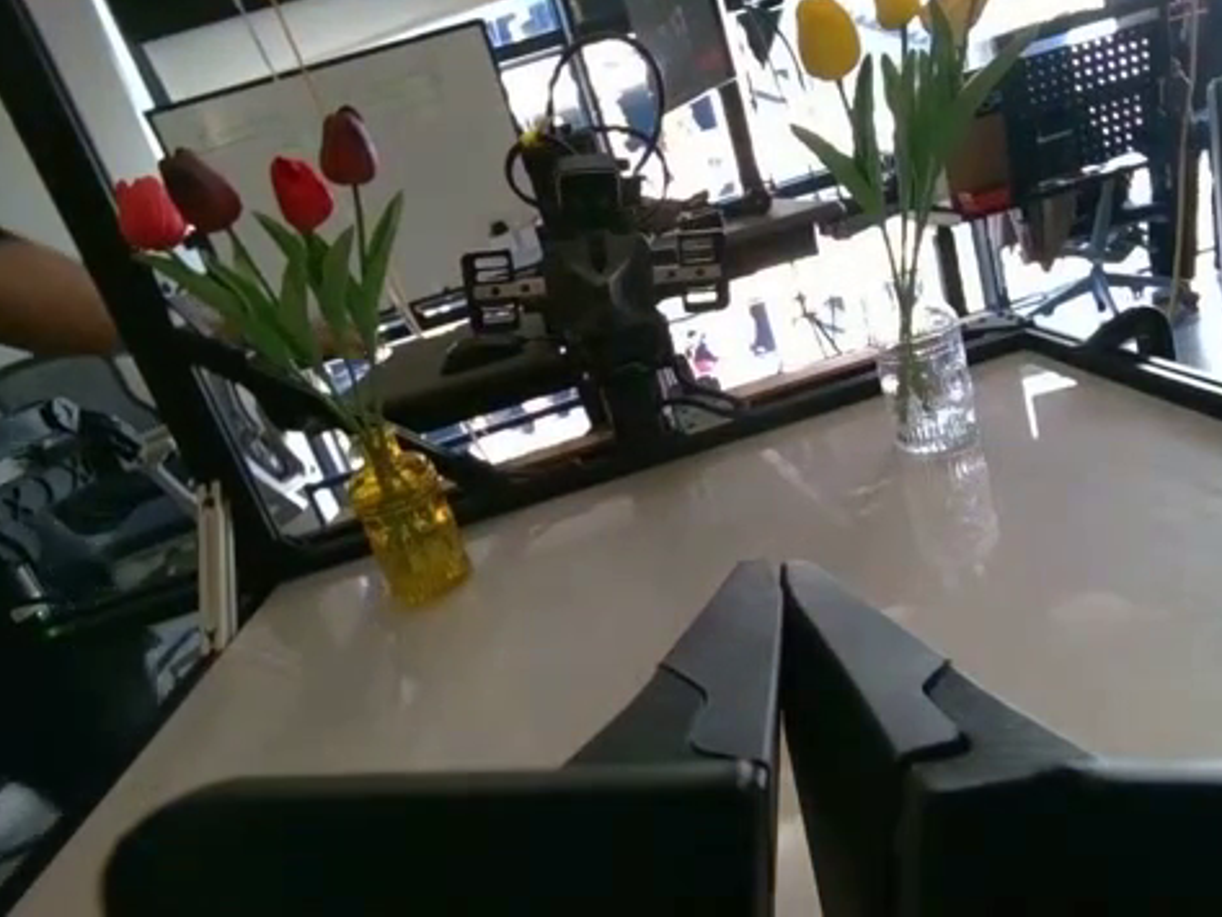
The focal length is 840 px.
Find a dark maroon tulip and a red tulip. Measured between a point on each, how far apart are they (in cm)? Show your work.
Dark maroon tulip: at (347, 145), depth ≈ 52.4 cm
Red tulip: at (145, 215), depth ≈ 52.8 cm
Difference in the image plane ≈ 13.8 cm
Depth difference = 52.8 - 52.4 = 0.4 cm
Straight-line distance = √(difference in the image plane² + depth difference²) = √(13.8² + 0.4²) = 13.8 cm
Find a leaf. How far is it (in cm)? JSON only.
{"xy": [846, 171], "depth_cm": 53.2}
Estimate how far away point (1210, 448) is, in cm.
50.8
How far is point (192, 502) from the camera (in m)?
0.758
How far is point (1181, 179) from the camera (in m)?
2.364
